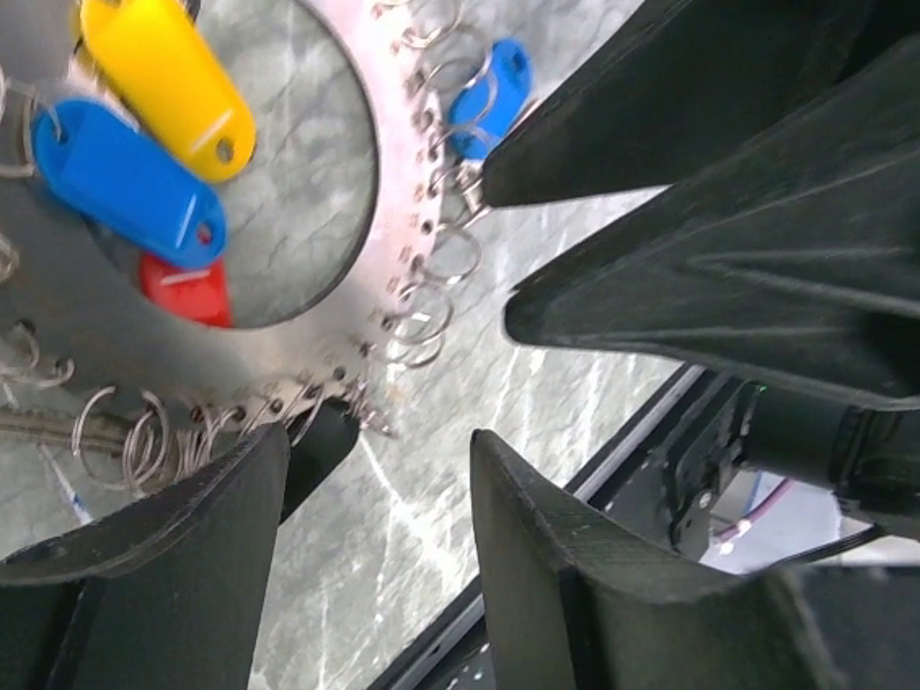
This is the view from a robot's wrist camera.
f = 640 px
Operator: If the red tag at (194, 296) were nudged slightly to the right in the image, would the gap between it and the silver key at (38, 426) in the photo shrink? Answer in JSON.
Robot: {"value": "no"}
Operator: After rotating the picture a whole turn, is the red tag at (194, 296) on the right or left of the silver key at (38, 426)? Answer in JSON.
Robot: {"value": "right"}
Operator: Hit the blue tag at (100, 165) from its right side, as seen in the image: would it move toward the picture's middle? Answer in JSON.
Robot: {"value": "no"}
